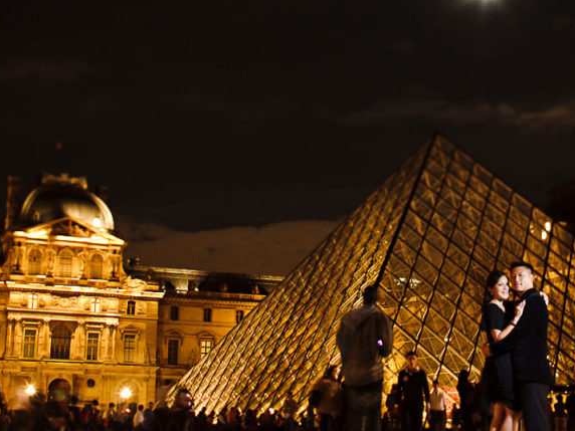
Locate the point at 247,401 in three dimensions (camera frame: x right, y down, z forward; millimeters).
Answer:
(-905, 4236, 21802)

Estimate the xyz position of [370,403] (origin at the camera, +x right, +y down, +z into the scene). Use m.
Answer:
(0.66, 1.49, 7.59)

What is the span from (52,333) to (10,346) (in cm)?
264

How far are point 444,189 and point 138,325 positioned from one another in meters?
35.4

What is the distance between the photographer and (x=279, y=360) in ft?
73.8

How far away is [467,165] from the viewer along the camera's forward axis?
1098 inches

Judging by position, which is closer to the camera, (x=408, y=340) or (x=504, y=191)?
(x=408, y=340)

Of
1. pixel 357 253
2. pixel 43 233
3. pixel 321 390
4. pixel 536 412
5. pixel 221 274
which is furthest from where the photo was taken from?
pixel 221 274

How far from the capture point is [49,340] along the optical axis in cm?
5516

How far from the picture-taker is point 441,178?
26.6 meters

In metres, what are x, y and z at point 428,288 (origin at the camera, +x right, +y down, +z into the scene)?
(3.17, 1.65, 21.58)

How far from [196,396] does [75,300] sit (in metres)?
29.9

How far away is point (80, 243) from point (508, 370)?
51799 millimetres

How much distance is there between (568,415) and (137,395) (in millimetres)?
43517

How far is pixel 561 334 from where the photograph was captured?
847 inches

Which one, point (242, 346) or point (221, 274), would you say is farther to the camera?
point (221, 274)

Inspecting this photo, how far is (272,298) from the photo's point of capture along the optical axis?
96.3 ft

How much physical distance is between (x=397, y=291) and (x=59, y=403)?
860 cm

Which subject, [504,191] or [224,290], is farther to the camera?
[224,290]

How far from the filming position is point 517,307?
257 inches

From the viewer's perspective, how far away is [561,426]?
59.6ft

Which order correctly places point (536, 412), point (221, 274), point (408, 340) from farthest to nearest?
point (221, 274)
point (408, 340)
point (536, 412)

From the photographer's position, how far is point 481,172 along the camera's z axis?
27787 millimetres
